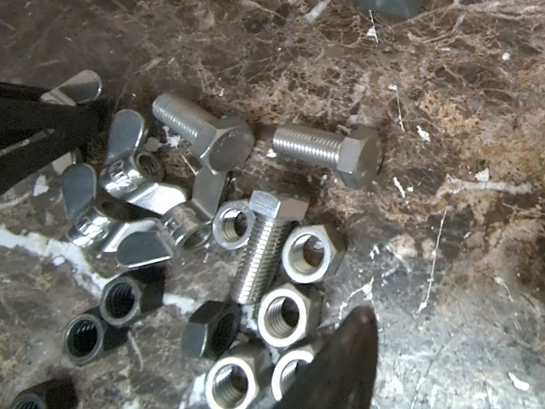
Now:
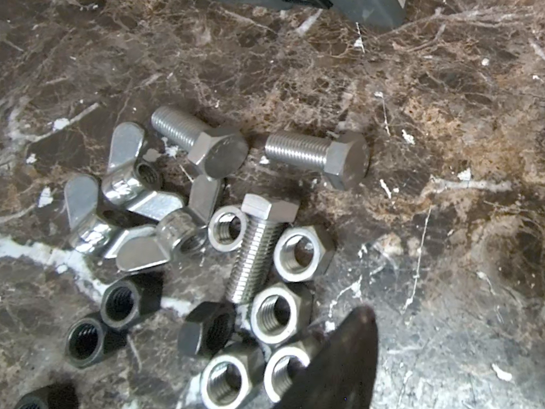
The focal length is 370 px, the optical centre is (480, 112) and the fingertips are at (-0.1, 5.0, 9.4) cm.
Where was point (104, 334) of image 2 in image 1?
[104, 331]
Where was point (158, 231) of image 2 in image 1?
[160, 225]
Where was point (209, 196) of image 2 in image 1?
[213, 191]
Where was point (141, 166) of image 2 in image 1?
[141, 157]
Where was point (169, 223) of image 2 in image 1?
[171, 219]
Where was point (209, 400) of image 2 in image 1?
[214, 402]
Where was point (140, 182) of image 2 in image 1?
[140, 173]
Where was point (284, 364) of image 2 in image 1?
[292, 368]
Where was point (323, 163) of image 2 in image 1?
[334, 160]
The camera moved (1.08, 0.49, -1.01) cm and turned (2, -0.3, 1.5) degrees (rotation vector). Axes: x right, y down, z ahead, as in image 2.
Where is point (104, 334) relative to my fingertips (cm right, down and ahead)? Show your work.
In image 1: (104, 331)
Lens distortion: small
Without the rotation = (104, 331) rotated by (-2, 0.3, -1.5) degrees = (106, 358)
Parallax in y = 358 - 334 = 24 px
Pixels from centre = 358 - 112 = 246 px
Depth = (focal length · move down - pixels from centre · move ahead) / parallax = (370 · 0.49 - 246 · (-1.01)) / 24 = (181.3 - (-248.46)) / 24 = 429.76 / 24 = 17.9 cm
Right of the camera ≈ -18.3 cm
Down from the camera ≈ 10.1 cm
Offset = (right, down, depth) - fingertips = (-18.3, 10.1, 17.9) - (-0.1, 5.0, 9.4) = (-18.2, 5.1, 8.5) cm
Would closing now pinch that exact spot? no
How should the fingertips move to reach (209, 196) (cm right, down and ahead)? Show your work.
In image 1: (213, 191)
Lens distortion: small
Without the rotation = (213, 191) rotated by (-2, 0.3, -1.5) degrees = (216, 211)
Parallax in y = 211 - 196 = 15 px
Pixels from centre = 211 - 112 = 99 px
Depth = (focal length · move down - pixels from centre · move ahead) / parallax = (370 · 0.49 - 99 · (-1.01)) / 15 = (181.3 - (-99.99)) / 15 = 281.29 / 15 = 18.8 cm
Right of the camera ≈ -13.9 cm
Down from the camera ≈ 4.0 cm
Offset = (right, down, depth) - fingertips = (-13.9, 4.0, 18.8) - (-0.1, 5.0, 9.4) = (-13.8, -1.0, 9.4) cm
Would closing now pinch that exact spot? no
